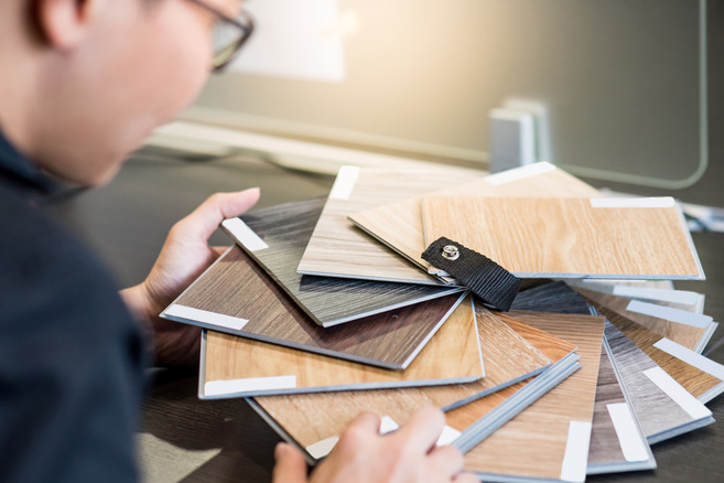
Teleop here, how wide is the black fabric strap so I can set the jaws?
I'd estimate 2.4 cm.

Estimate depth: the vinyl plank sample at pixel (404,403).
Roughly 67.5 cm.

